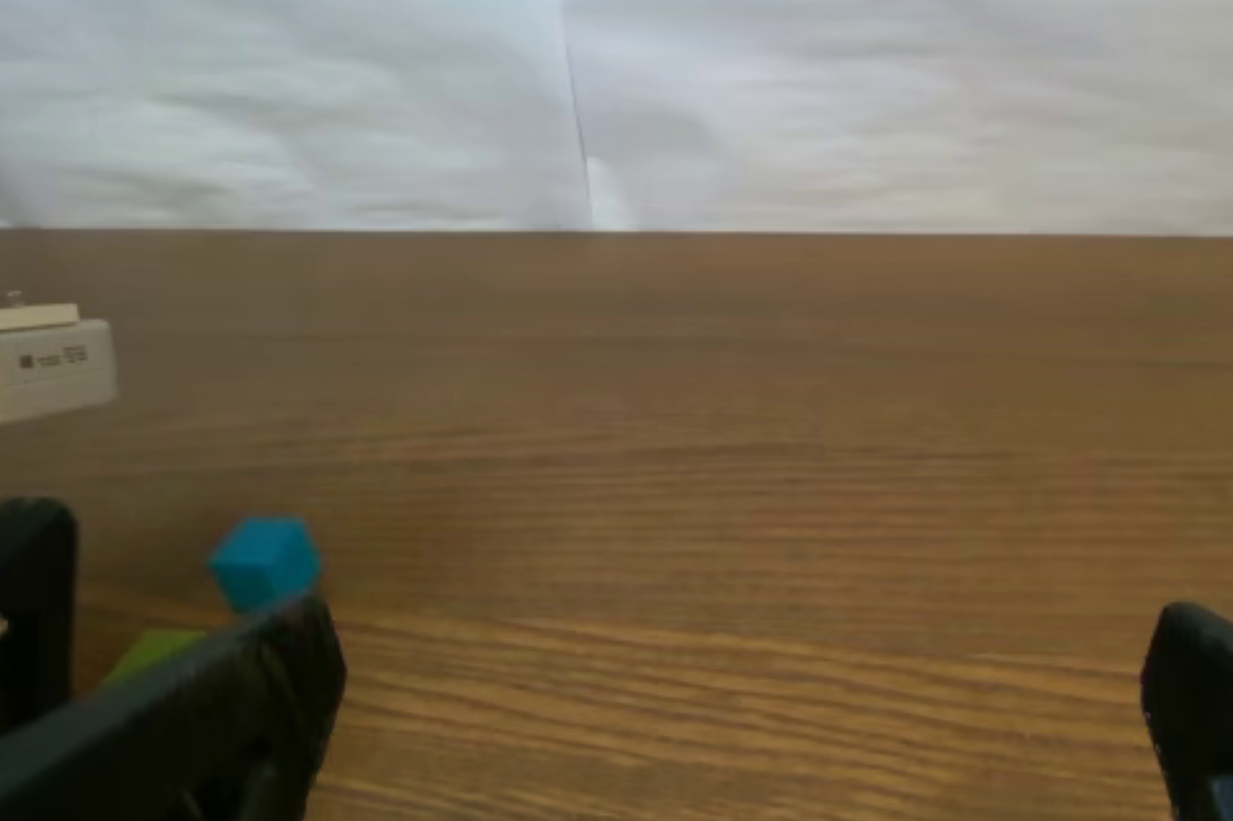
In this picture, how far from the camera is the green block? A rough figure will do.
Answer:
324 mm.
